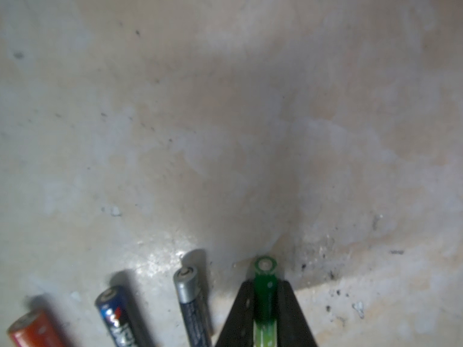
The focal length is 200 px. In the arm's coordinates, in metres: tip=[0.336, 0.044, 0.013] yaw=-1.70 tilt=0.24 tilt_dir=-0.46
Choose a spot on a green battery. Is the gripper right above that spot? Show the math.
Green battery: at (264, 271)
Where the gripper would land: (266, 295)
Error right in the image ≈ -0.001 m
Error up in the image ≈ 0.016 m
Image right, in the arm's axes = (cos(yaw), sin(yaw)) = (cos(-1.70), sin(-1.70)) = (-0.129, -0.992)
Image up, in the arm's axes = (-sin(yaw), cos(yaw)) = (0.992, -0.129)
Move = error right × image right + error up × image up = -0.001 × (-0.129, -0.992) + 0.016 × (0.992, -0.129) = (0.016, -0.001) m
New position = tip + move = (0.336, 0.044) + (0.016, -0.001) = (0.352, 0.043) m
Length of the move = √(0.016² + (-0.001)²) = 0.016 m
Lined up (within 0.02 m)? 0.016 < 0.02, so yes
